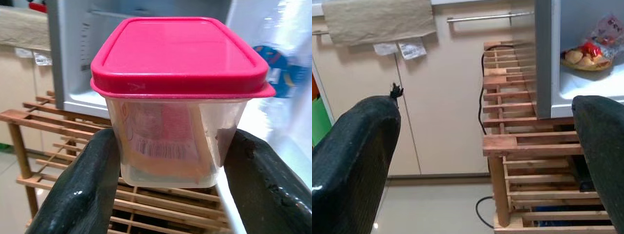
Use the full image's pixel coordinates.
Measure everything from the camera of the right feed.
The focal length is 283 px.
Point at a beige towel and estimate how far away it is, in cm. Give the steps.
Location: (378, 13)
Edges: (325, 20), (432, 8)
Span in pixels = √((432 − 325)² + (20 − 8)²) = 108 px
True span ≈ 31.9 cm
Distance from the camera = focal length × true span ÷ span in pixels = 283 × 31.9 ÷ 108 = 83.6 cm
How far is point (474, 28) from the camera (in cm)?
83.7
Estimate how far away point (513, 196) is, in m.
0.552
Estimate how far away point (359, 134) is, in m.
0.069
